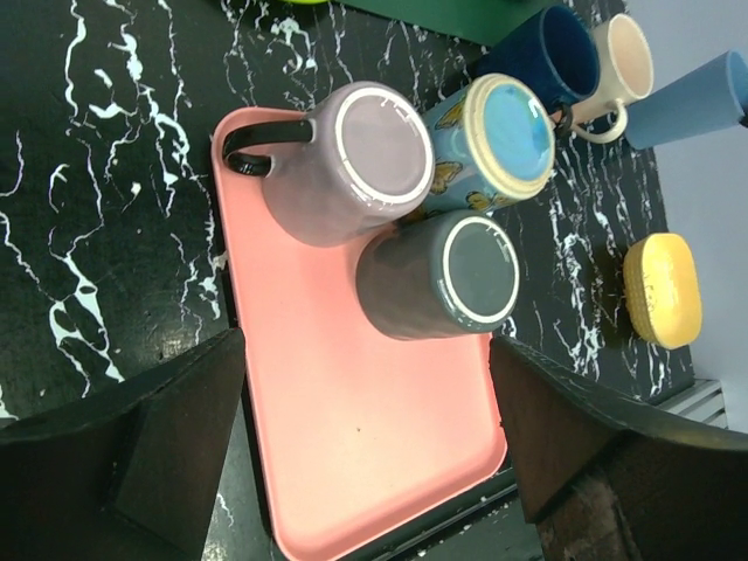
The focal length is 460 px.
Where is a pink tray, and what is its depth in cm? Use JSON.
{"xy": [378, 426], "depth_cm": 34.1}
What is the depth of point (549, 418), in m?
0.10
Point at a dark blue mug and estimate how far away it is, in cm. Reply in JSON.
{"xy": [544, 41], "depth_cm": 38.6}
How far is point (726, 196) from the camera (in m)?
0.65
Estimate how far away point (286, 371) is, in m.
0.31
